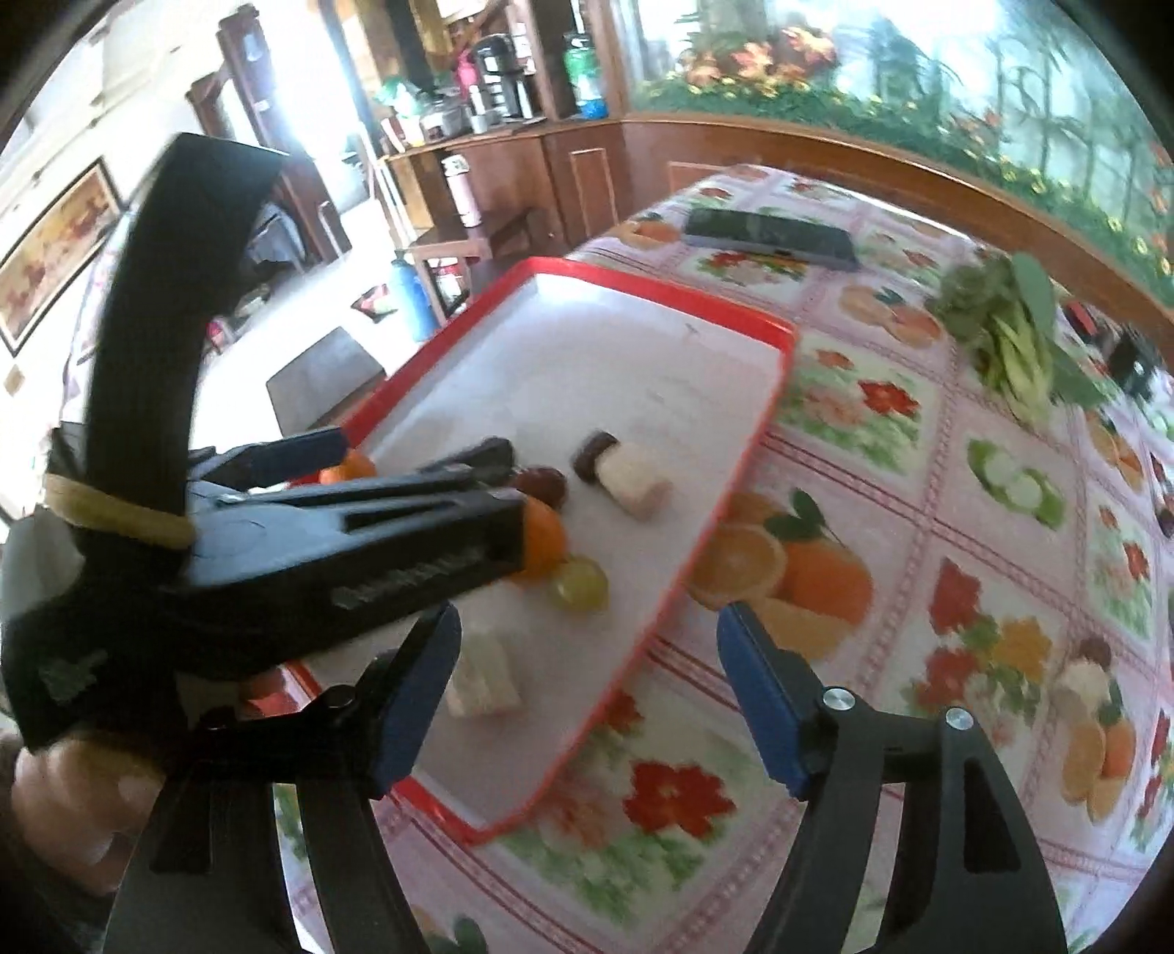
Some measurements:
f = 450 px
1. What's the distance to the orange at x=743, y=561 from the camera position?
190 millimetres from the camera.
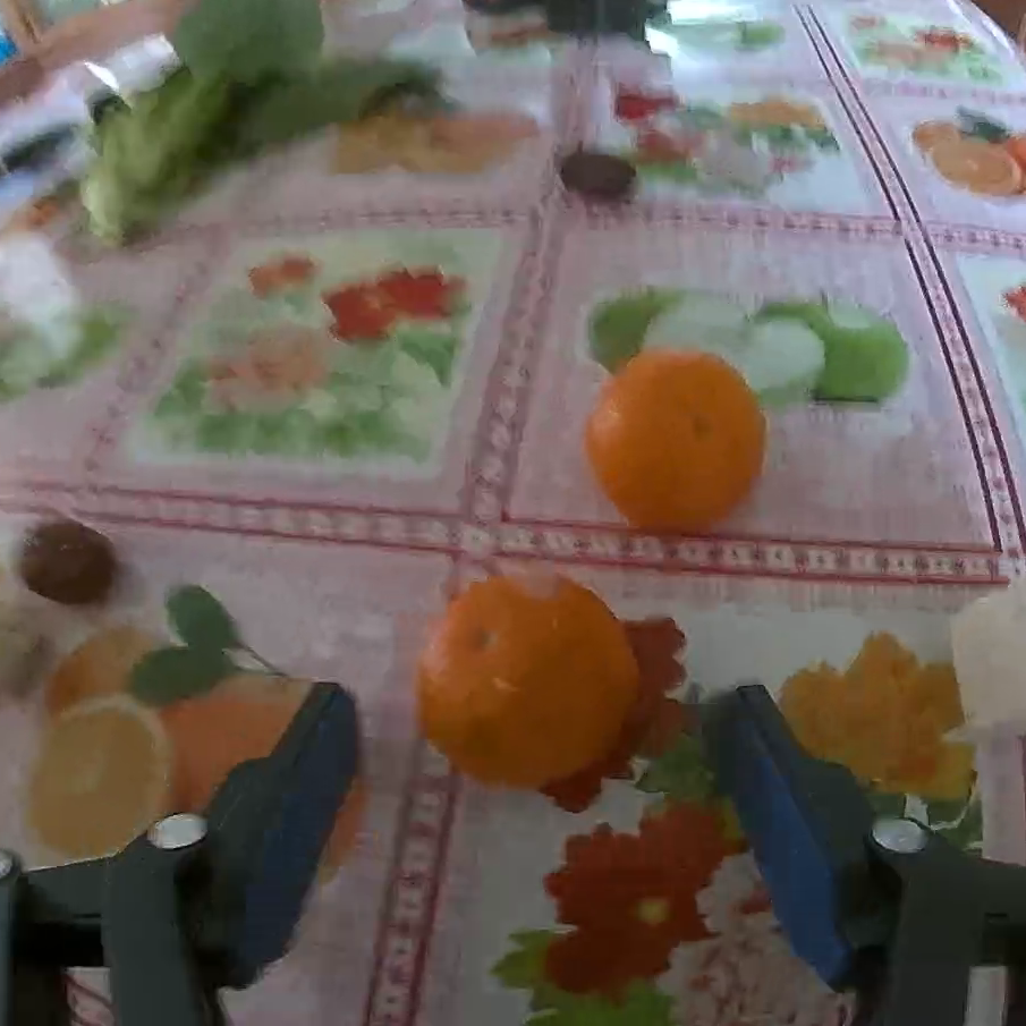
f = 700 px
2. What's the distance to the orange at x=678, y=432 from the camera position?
125 millimetres from the camera.
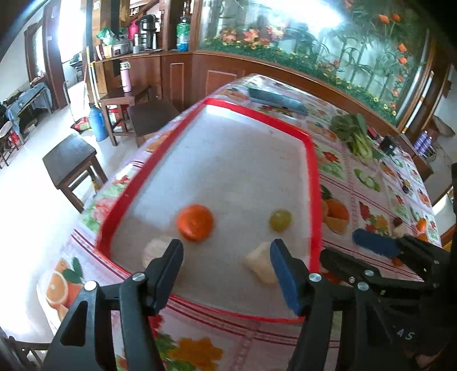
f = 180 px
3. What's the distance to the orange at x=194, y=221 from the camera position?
149 millimetres from the camera.
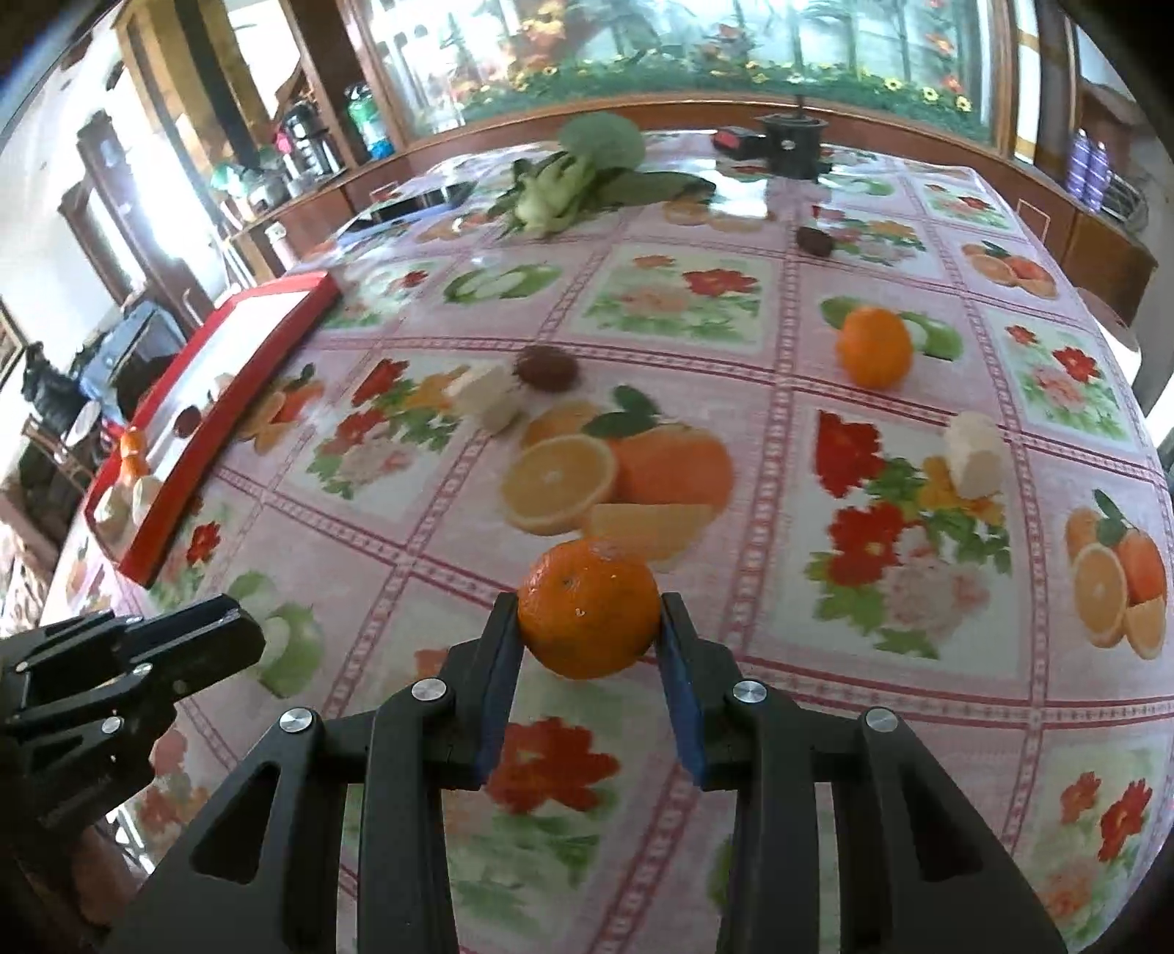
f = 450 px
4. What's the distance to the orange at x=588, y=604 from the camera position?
101 millimetres from the camera.
